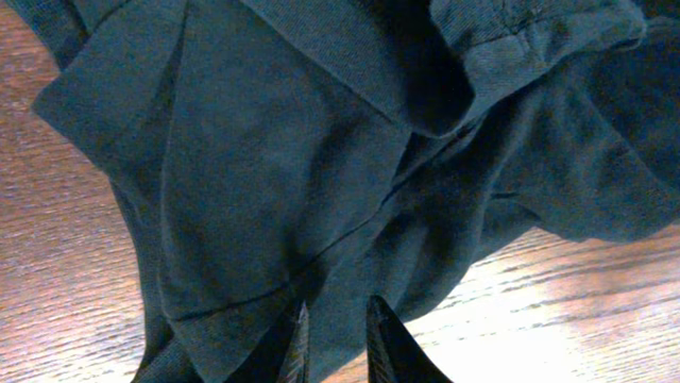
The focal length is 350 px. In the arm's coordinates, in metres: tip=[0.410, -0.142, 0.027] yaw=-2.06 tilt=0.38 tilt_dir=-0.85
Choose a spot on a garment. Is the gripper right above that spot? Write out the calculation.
Garment: at (334, 143)
Spot straight below the gripper: (325, 275)
Gap right in the picture ≈ 0.003 m
Gap up in the picture ≈ 0.048 m
Picture right, in the arm's axes = (cos(yaw), sin(yaw)) = (cos(-2.06), sin(-2.06)) = (-0.470, -0.883)
Picture up, in the arm's axes = (-sin(yaw), cos(yaw)) = (0.883, -0.470)
Move = gap right × picture right + gap up × picture up = 0.003 × (-0.470, -0.883) + 0.048 × (0.883, -0.470) = (0.041, -0.025) m
Target = tip + move = (0.410, -0.142) + (0.041, -0.025) = (0.451, -0.167) m
Length of the move = √(0.041² + (-0.025)²) = 0.048 m
Lined up (within 0.02 m)? 0.048 ≥ 0.02, so no
